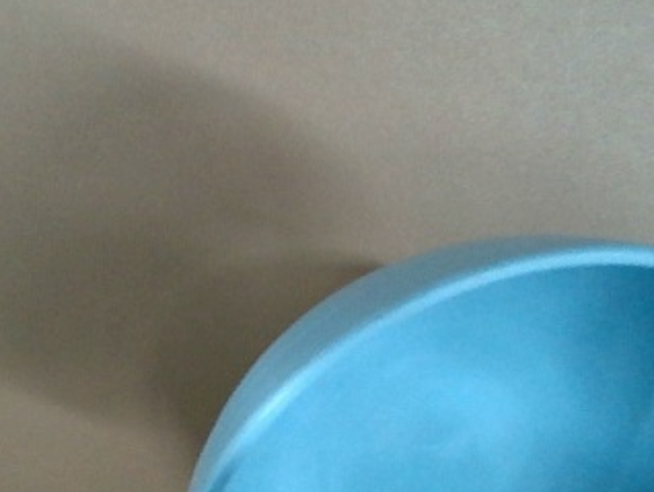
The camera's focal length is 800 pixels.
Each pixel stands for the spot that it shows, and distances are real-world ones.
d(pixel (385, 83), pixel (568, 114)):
0.067 metres
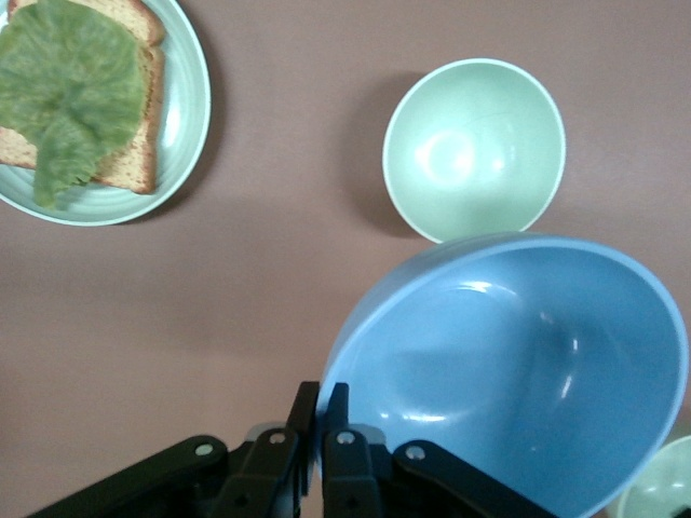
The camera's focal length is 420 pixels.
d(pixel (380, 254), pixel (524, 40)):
0.210 metres
